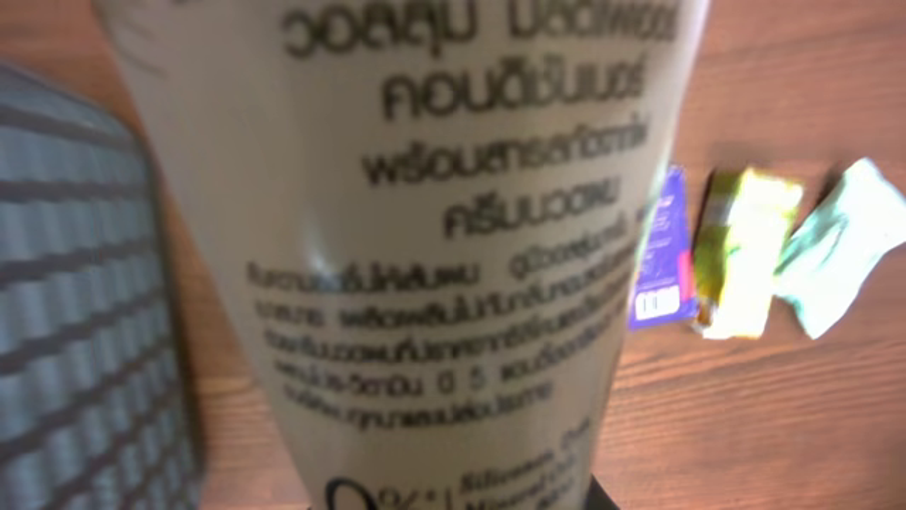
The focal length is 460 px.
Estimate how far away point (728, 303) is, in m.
0.372
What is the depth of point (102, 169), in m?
0.286
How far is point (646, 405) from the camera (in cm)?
42.3
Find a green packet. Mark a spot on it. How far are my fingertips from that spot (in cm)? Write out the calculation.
Where the fingertips would meet: at (450, 418), depth ~ 9.5 cm
Green packet: at (753, 199), depth ~ 35.7 cm
Forward = object depth - fingertip depth = 35.7 - 9.5 = 26.2 cm
Right of the fingertips ~ 23.5 cm
Down from the fingertips ~ -7.8 cm
Distance = sqrt(forward**2 + right**2 + down**2) = sqrt(26.2**2 + 23.5**2 + (-7.8)**2) = 36.0 cm
